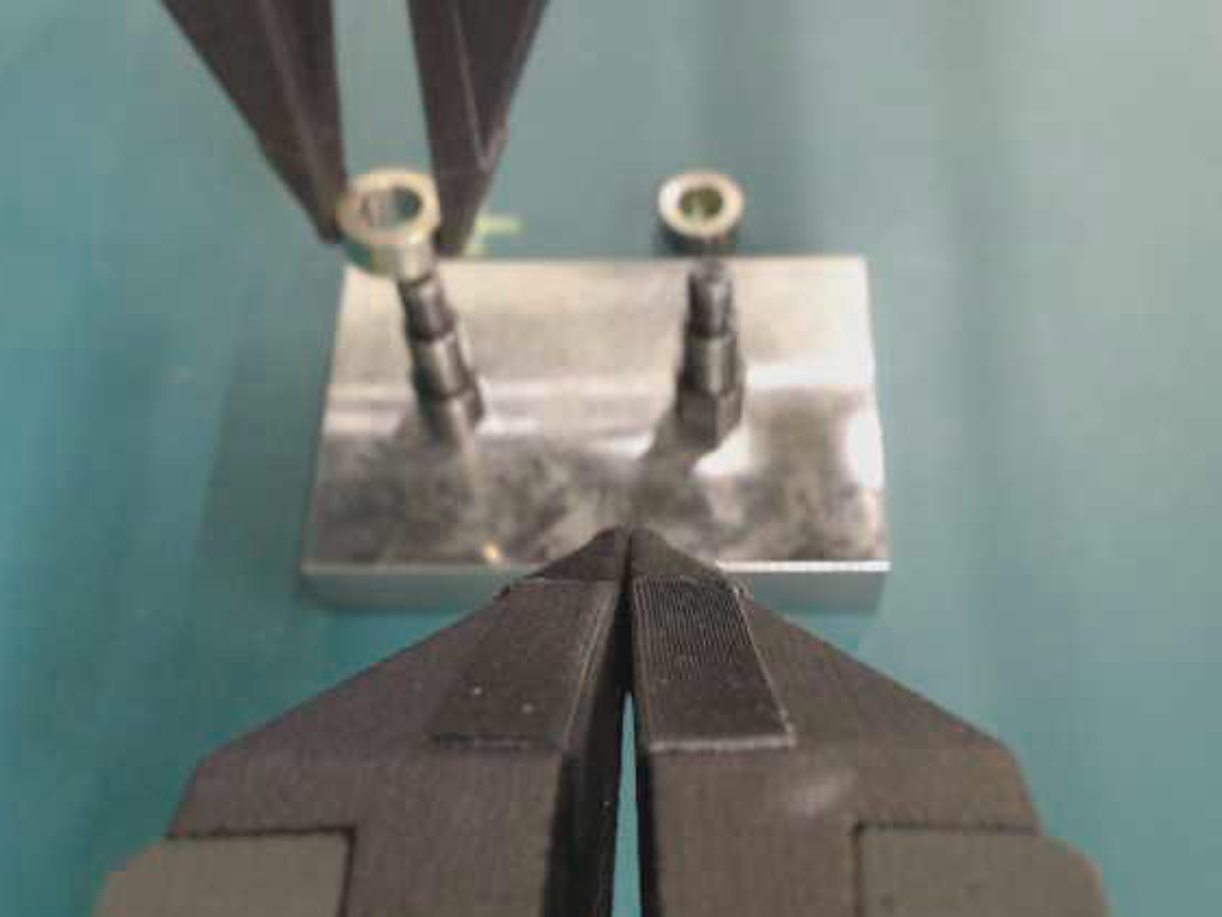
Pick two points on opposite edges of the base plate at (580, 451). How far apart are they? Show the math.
True span: about 15.2 cm
Opposite edges: (321, 432), (878, 432)
Apparent span = 878 - 321 = 557 px
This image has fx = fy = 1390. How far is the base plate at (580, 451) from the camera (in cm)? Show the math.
Depth = focal length * true span / apparent span = 1390 * 15.2 / 557 = 37.9 cm
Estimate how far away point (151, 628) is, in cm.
38.0
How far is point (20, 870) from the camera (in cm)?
34.8
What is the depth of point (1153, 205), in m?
0.440
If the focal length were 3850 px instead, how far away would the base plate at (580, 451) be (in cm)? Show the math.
Depth = focal length * true span / apparent span = 3850 * 15.2 / 557 = 105.1 cm
